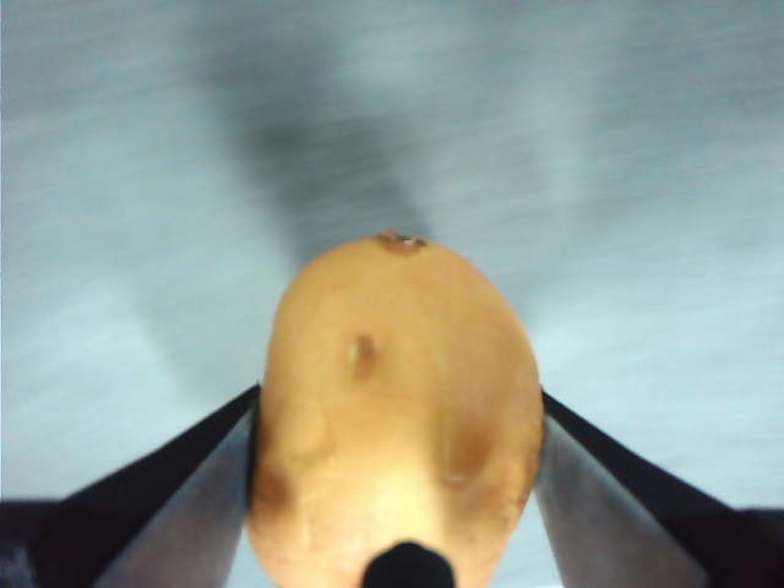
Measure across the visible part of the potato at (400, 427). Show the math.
Physical size ≈ 5.4 cm
Edge pixels: (388, 547), (420, 239)
Size in pixels = √((420 - 388)² + (547 - 239)²) = 310 px
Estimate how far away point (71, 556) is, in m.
0.060
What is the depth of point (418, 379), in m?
0.088
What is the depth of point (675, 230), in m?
0.148
